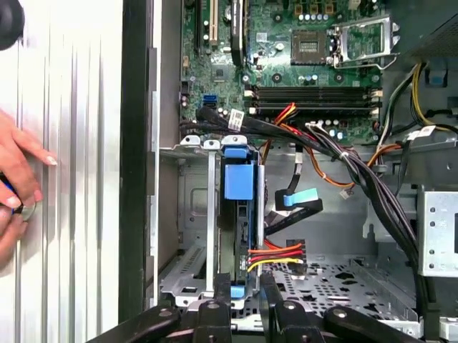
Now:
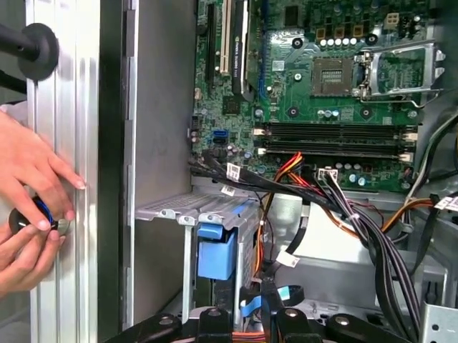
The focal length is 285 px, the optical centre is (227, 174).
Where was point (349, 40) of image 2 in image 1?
[322, 16]
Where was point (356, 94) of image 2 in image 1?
[330, 62]
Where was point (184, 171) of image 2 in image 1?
[175, 135]
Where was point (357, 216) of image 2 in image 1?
[347, 153]
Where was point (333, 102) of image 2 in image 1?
[311, 69]
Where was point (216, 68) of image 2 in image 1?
[205, 37]
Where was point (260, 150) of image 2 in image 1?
[251, 109]
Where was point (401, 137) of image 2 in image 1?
[370, 95]
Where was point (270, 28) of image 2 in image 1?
[253, 4]
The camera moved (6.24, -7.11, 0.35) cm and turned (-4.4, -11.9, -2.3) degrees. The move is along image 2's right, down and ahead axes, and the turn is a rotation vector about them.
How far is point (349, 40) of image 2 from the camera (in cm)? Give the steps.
Same point in image 1: (322, 16)
Lens distortion: small
Without the rotation = (322, 16) rotated by (4.4, 11.9, 2.3) degrees = (409, -27)
Shift in y = -27 − 40 = -67 px
Pixels from centre = -27 − 174 = -201 px
Depth = (focal length × move down − pixels from centre × move ahead) / shift = (285 × (-7.11) − (-201) × 0.35) / (-67) = (-2026.35 − (-70.35)) / (-67) = -1956 / (-67) = 29.2 cm
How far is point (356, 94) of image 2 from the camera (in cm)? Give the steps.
Same point in image 1: (330, 62)
Lens distortion: small
Without the rotation = (330, 62) rotated by (4.4, 11.9, 2.3) degrees = (415, 28)
Shift in y = 28 − 94 = -66 px
Pixels from centre = 28 − 174 = -146 px
Depth = (focal length × move down − pixels from centre × move ahead) / shift = (285 × (-7.11) − (-146) × 0.35) / (-66) = (-2026.35 − (-51.1)) / (-66) = -1975.25 / (-66) = 29.9 cm
